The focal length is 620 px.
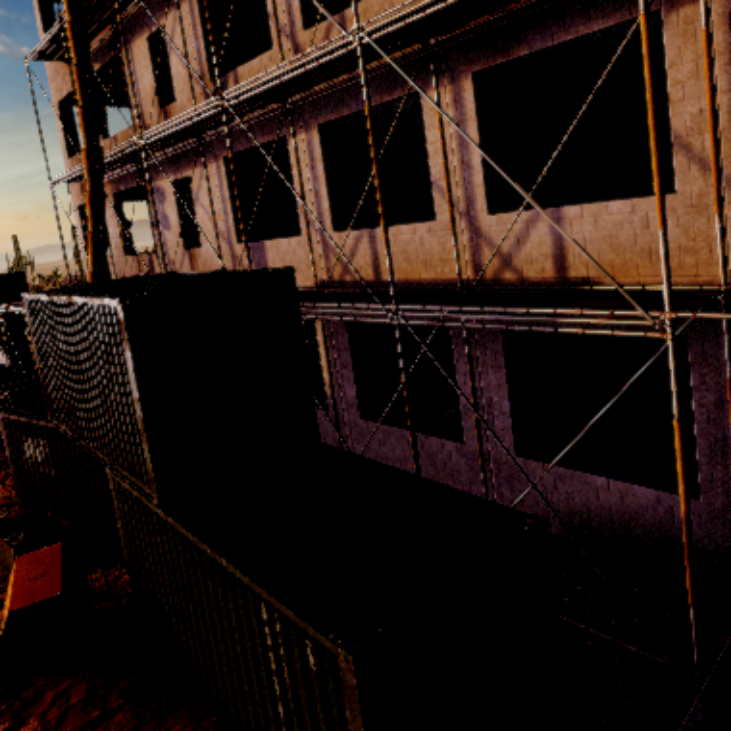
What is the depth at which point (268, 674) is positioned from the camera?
20.8 ft

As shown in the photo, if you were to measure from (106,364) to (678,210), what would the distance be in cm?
766

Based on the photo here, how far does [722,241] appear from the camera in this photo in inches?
268

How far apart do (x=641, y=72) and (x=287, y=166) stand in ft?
30.3

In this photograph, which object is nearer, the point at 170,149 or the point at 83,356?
the point at 83,356

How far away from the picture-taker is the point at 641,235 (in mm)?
7724

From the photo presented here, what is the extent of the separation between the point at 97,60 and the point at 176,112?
568cm

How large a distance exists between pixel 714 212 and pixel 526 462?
4.99 meters

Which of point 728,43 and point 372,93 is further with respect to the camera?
point 372,93

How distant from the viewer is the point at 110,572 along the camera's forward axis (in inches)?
452

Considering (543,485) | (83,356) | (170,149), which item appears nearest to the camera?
(83,356)

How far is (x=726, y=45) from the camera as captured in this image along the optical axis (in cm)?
635

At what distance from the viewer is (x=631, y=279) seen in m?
8.00

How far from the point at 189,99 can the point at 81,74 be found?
2.55m

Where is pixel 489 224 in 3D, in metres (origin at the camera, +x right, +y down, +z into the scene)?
(1.98, -2.29, 9.46)

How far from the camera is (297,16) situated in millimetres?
11498

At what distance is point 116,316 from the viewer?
768 centimetres

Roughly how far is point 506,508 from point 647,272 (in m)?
3.68

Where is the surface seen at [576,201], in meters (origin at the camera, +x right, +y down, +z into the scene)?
(4.21, -3.33, 11.78)

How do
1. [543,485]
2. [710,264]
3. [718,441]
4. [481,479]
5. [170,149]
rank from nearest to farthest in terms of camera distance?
[710,264] < [718,441] < [543,485] < [481,479] < [170,149]

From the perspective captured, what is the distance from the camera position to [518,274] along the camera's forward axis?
30.6ft

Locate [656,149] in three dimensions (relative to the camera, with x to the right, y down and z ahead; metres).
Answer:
(2.82, -2.11, 5.62)
